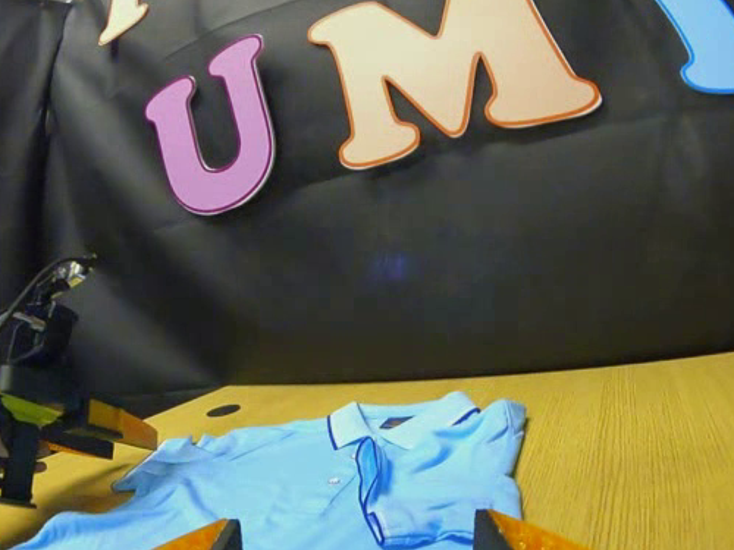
Operator: Depth of pixel (376, 52) from the viewer?
Robot: 605 mm.
Operator: Range to pixel (548, 28)?
Robot: 509 mm.
Operator: Estimate how far from the lens pixel (473, 390) is.
Robot: 559 mm.
Operator: Find the real distance, not the image one, between pixel (548, 28) and pixel (473, 390).
Robot: 556 mm.
